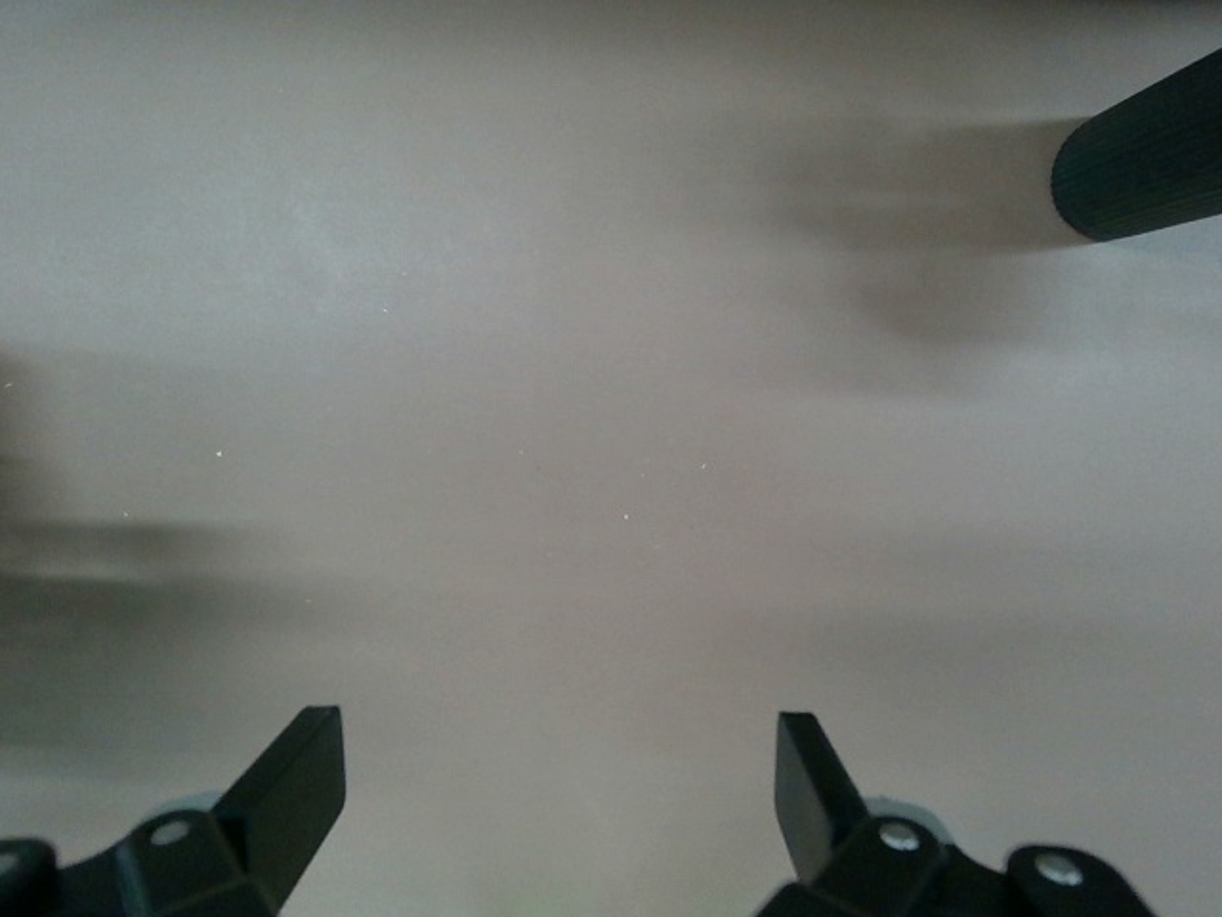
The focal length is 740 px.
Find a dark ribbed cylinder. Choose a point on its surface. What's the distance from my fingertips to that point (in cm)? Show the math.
Where the fingertips would meet: pixel (567, 730), depth: about 16.4 cm
Dark ribbed cylinder: pixel (1138, 170), depth: about 44.5 cm
Ahead = object depth - fingertip depth = 44.5 - 16.4 = 28.1 cm
Right of the fingertips: about 32.9 cm
Down from the fingertips: about -23.7 cm
Straight-line distance = sqrt(ahead^2 + right^2 + down^2) = sqrt(28.1^2 + 32.9^2 + (-23.7)^2) = 49.3 cm
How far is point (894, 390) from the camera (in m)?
0.60
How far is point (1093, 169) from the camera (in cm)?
49.8
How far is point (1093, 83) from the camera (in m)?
0.56
